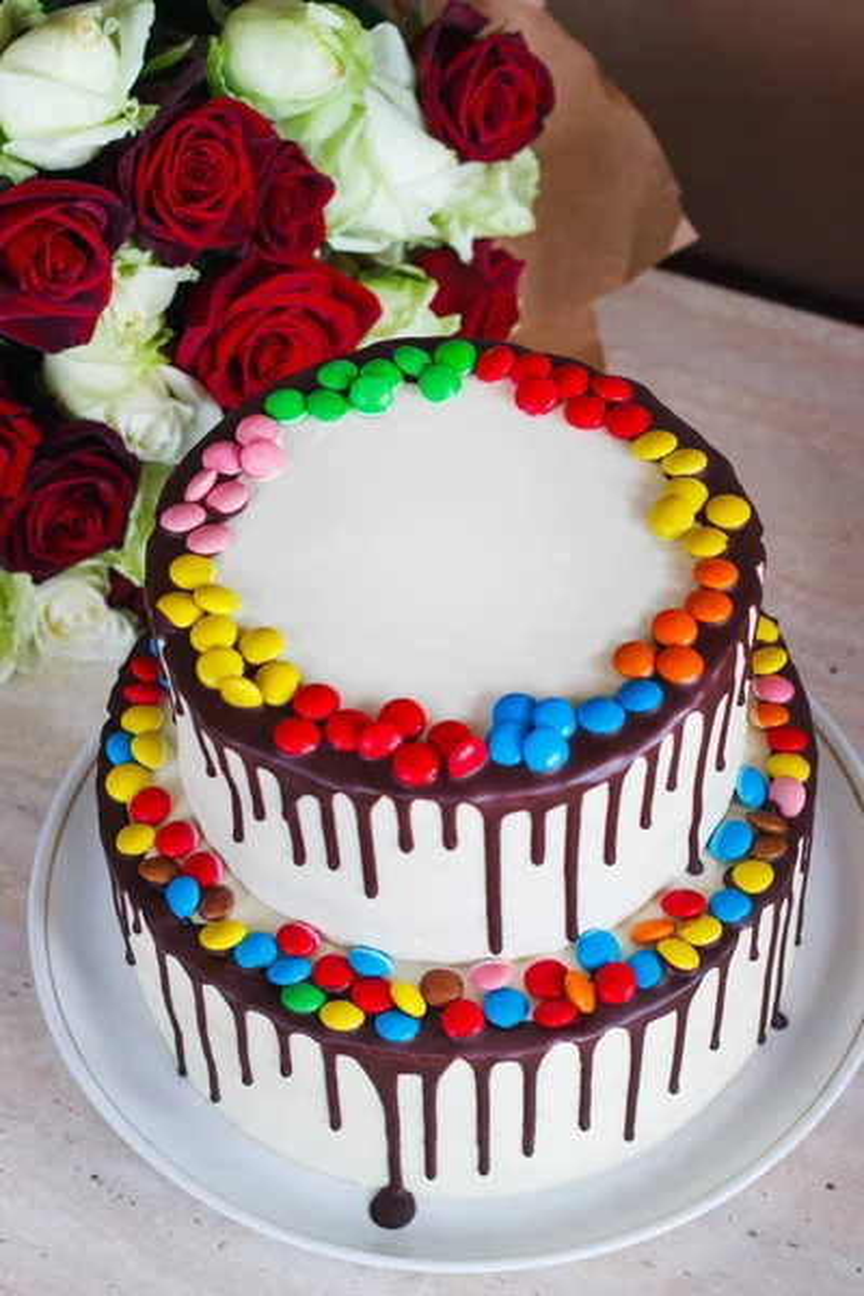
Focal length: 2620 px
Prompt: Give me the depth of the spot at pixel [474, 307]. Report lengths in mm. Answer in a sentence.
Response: The camera sees the spot at pixel [474, 307] at a depth of 977mm.

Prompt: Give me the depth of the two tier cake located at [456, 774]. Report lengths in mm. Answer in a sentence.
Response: The camera sees the two tier cake located at [456, 774] at a depth of 713mm.

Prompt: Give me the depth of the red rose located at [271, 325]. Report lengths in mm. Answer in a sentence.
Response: The camera sees the red rose located at [271, 325] at a depth of 884mm.

